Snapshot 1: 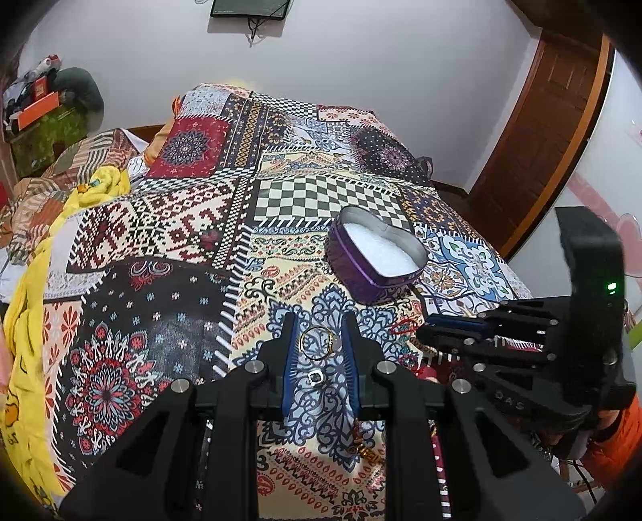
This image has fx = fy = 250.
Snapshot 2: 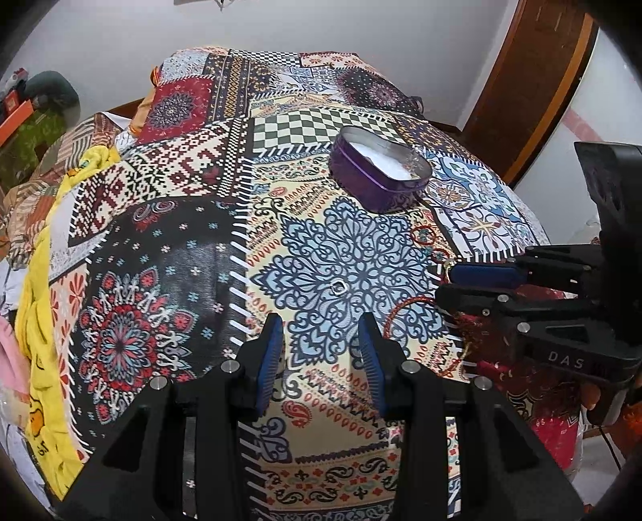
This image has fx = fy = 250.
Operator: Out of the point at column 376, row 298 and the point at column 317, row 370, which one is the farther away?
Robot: the point at column 376, row 298
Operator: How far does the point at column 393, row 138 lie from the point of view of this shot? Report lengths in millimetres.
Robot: 300 mm
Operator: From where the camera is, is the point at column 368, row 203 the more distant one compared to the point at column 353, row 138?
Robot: no
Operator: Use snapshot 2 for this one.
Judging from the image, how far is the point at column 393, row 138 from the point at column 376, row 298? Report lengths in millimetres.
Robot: 246 mm
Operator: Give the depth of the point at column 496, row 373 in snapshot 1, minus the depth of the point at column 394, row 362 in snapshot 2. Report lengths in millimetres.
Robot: 27 mm
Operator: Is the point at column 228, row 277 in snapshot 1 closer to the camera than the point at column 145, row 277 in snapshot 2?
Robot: no
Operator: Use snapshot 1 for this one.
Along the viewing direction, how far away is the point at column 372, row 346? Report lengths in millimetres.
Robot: 94 mm
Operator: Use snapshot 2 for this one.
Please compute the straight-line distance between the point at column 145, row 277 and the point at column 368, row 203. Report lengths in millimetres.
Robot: 172 mm
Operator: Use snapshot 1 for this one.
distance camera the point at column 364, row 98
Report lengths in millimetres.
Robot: 1298 mm
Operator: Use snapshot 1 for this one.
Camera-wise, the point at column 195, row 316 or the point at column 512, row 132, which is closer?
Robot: the point at column 195, row 316
